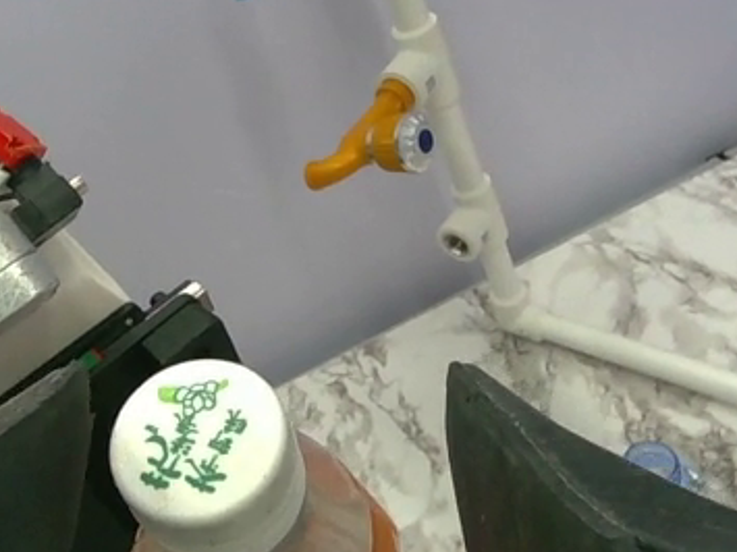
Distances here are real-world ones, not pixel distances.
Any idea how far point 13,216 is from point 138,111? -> approx. 50.7 centimeters
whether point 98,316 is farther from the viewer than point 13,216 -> yes
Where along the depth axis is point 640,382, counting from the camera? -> approx. 70.5 centimeters
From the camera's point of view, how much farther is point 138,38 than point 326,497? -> approx. 47.6 centimeters
